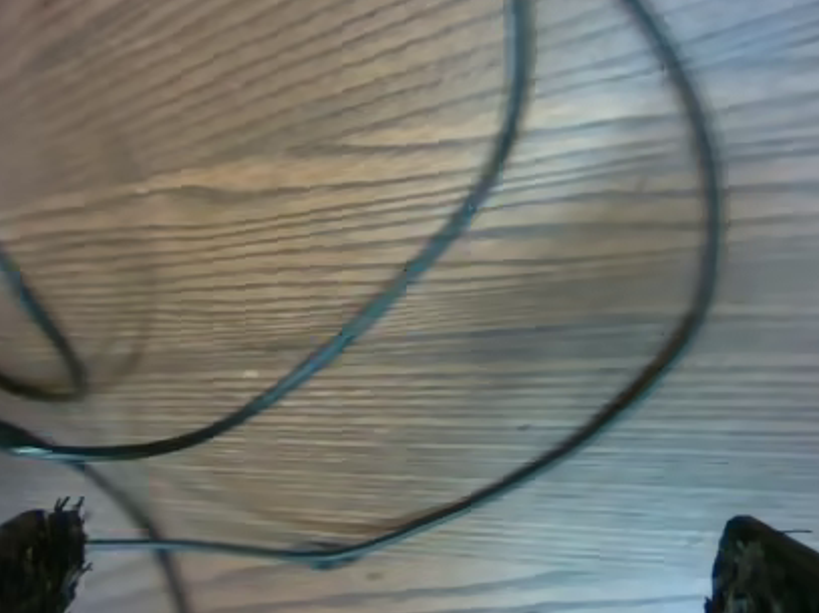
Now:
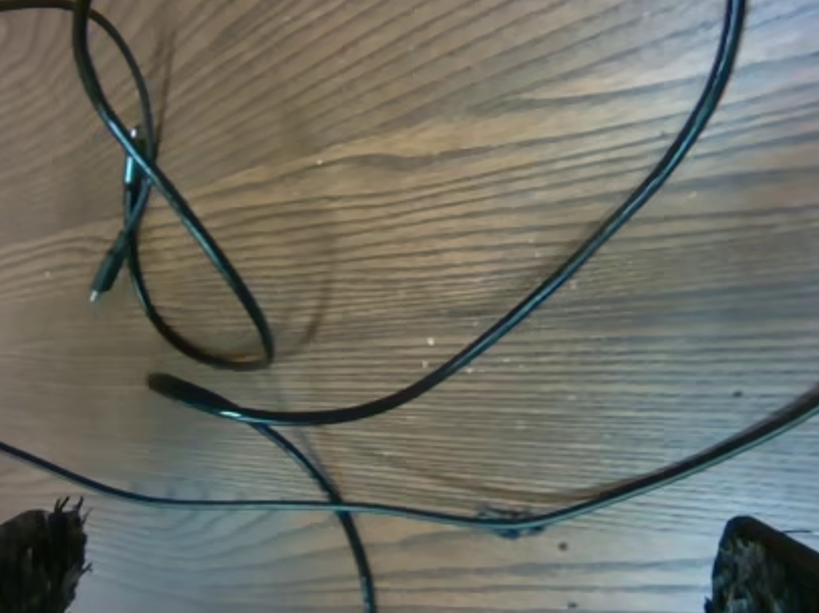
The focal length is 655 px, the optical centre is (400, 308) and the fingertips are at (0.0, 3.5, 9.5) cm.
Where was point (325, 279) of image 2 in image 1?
[147, 309]
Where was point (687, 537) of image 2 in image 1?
[484, 562]
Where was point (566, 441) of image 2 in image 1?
[376, 472]
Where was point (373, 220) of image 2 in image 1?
[195, 251]
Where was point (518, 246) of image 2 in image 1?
[332, 283]
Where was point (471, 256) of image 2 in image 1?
[289, 291]
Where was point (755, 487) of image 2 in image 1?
[540, 513]
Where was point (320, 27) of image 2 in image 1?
[148, 55]
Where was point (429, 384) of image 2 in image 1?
[240, 418]
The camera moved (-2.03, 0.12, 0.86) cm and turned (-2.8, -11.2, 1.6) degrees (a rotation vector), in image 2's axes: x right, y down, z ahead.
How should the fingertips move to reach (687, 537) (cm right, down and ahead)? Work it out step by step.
In image 1: (484, 562)
Lens distortion: small
Corrected for the turn = (484, 562) rotated by (2.8, 11.2, -1.6) degrees = (623, 532)
Shift in x = 623 − 687 = -64 px
Pixels from centre = 623 − 400 = 223 px
Depth = (focal length × move right − pixels from centre × move ahead) ÷ shift = (655 × (-2.03) − 223 × 0.86) ÷ (-64) = (-1329.65 − 191.78) ÷ (-64) = -1521.43 ÷ (-64) = 23.8 cm
Right of the camera = (x − centre x) × depth ÷ focal length = (687 − 400) × 23.8 ÷ 655 = 10.4 cm
Down from the camera = (y − centre y) × depth ÷ focal length = (537 − 308) × 23.8 ÷ 655 = 8.3 cm
Offset = (right, down, depth) − fingertips = (10.4, 8.3, 23.8) − (0.0, 3.5, 9.5) = (10.4, 4.8, 14.3) cm
Between the fingers? no
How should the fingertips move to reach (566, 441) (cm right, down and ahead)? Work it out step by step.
In image 1: (376, 472)
Lens distortion: small
Corrected for the turn = (376, 472) rotated by (2.8, 11.2, -1.6) degrees = (509, 439)
Shift in x = 509 − 566 = -57 px
Pixels from centre = 509 − 400 = 109 px
Depth = (focal length × move right − pixels from centre × move ahead) ÷ shift = (655 × (-2.03) − 109 × 0.86) ÷ (-57) = (-1329.65 − 93.74) ÷ (-57) = -1423.39 ÷ (-57) = 25.0 cm
Right of the camera = (x − centre x) × depth ÷ focal length = (566 − 400) × 25.0 ÷ 655 = 6.3 cm
Down from the camera = (y − centre y) × depth ÷ focal length = (441 − 308) × 25.0 ÷ 655 = 5.1 cm
Offset = (right, down, depth) − fingertips = (6.3, 5.1, 25.0) − (0.0, 3.5, 9.5) = (6.3, 1.6, 15.5) cm
Between the fingers? no
